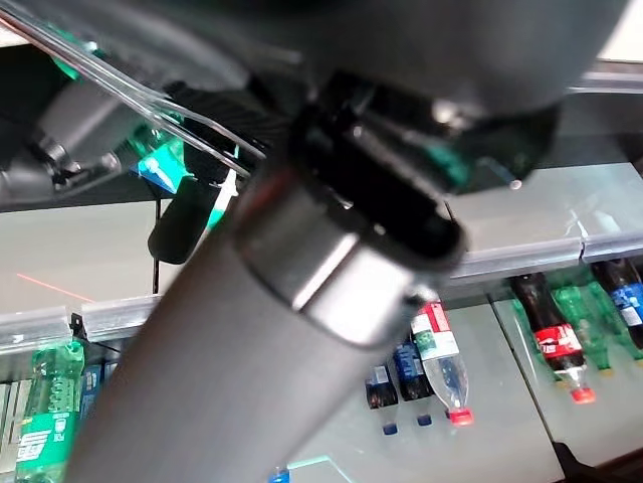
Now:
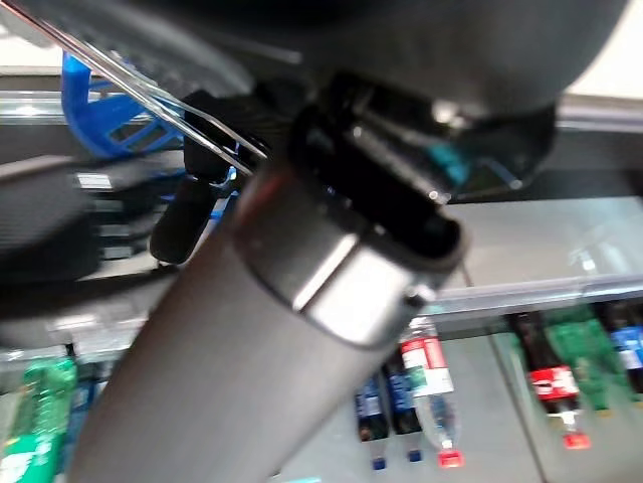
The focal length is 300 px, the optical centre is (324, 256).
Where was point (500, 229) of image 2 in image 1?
[499, 199]
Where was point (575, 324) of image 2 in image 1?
[575, 288]
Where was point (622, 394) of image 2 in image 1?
[624, 353]
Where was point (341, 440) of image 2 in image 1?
[351, 410]
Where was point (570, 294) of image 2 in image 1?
[570, 255]
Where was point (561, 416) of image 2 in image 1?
[567, 372]
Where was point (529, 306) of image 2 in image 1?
[531, 268]
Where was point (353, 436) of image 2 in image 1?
[363, 404]
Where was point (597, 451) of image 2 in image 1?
[600, 409]
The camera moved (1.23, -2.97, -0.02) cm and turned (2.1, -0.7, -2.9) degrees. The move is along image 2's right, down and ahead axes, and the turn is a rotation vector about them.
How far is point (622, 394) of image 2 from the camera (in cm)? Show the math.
Match in image 1: (624, 353)
Lens distortion: small
With the camera's turn undone = (624, 353) rotated by (-2.1, 0.7, 2.9) degrees = (630, 382)
Disparity in y = 382 − 394 = -12 px
Pixels from centre = 382 − 256 = 126 px
Depth = (focal length × move down − pixels from centre × move ahead) / disparity = (300 × (-2.97) − 126 × (-0.02)) / (-12) = (-891 − (-2.52)) / (-12) = -888.48 / (-12) = 74.0 cm
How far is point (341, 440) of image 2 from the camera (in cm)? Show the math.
Match in image 1: (351, 410)
Lens distortion: small
With the camera's turn undone = (351, 410) rotated by (-2.1, 0.7, 2.9) degrees = (347, 426)
Disparity in y = 426 − 440 = -14 px
Pixels from centre = 426 − 256 = 170 px
Depth = (focal length × move down − pixels from centre × move ahead) / disparity = (300 × (-2.97) − 170 × (-0.02)) / (-14) = (-891 − (-3.4)) / (-14) = -887.6 / (-14) = 63.4 cm
